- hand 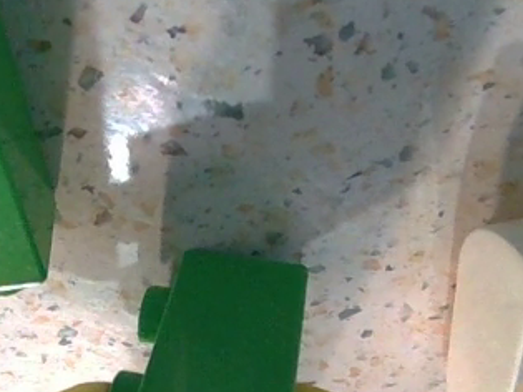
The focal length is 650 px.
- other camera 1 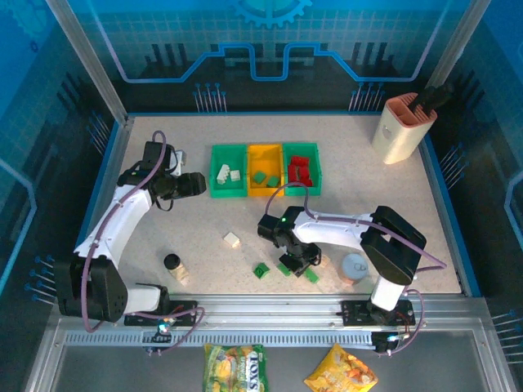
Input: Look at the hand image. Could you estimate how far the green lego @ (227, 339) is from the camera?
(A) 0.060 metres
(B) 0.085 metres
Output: (B)
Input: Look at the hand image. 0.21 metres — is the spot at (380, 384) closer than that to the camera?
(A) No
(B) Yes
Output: (B)
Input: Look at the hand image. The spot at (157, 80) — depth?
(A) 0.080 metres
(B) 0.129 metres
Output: (A)
